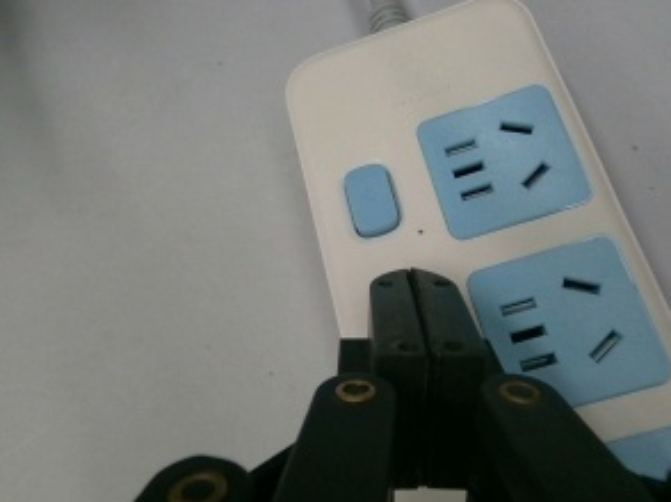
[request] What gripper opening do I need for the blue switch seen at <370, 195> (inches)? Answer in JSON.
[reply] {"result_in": 0.4}
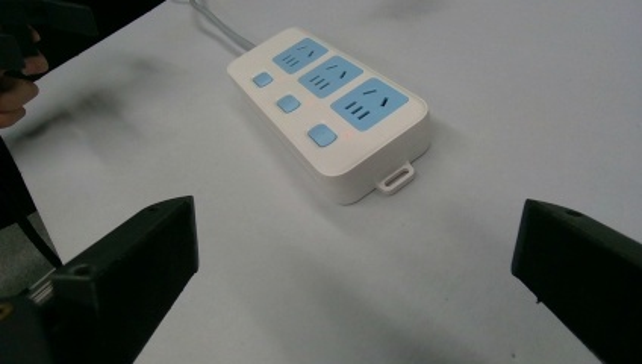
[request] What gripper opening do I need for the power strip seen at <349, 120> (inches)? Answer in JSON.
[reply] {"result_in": 2.8}
